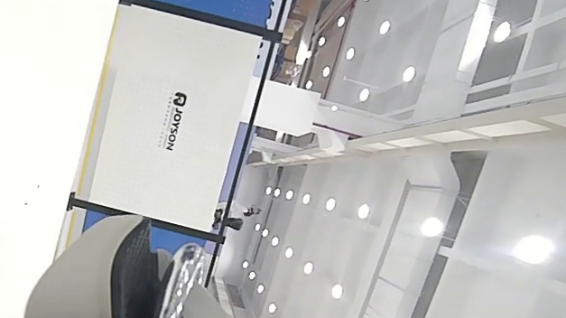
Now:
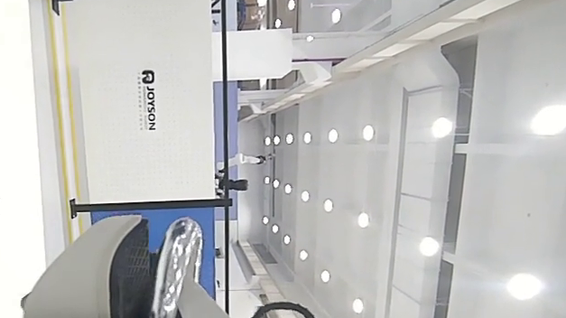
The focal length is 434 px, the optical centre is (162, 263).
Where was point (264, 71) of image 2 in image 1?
[284, 125]
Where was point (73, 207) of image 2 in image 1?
[72, 200]
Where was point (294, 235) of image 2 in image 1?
[269, 286]
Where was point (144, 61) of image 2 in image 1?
[180, 84]
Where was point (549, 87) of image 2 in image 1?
[539, 218]
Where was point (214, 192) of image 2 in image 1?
[210, 225]
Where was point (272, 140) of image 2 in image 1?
[272, 191]
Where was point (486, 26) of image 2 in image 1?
[497, 146]
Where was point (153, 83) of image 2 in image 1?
[182, 106]
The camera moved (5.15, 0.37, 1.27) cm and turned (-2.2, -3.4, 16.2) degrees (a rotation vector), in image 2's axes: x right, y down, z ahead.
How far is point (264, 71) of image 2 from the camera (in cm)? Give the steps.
Match in image 1: (284, 125)
Lens distortion: small
Without the rotation = (284, 125) rotated by (2.2, 3.4, -16.2) degrees = (266, 71)
Parallax in x = 266 - 264 = 2 px, too small to triangulate
Depth by eye ≈ 803.2 cm
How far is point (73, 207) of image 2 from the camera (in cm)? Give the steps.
Match in image 1: (72, 200)
Lens distortion: small
Without the rotation = (72, 200) rotated by (2.2, 3.4, -16.2) degrees = (82, 208)
Parallax in x = 82 - 73 = 9 px, too small to triangulate
Depth by eye ≈ 306.0 cm
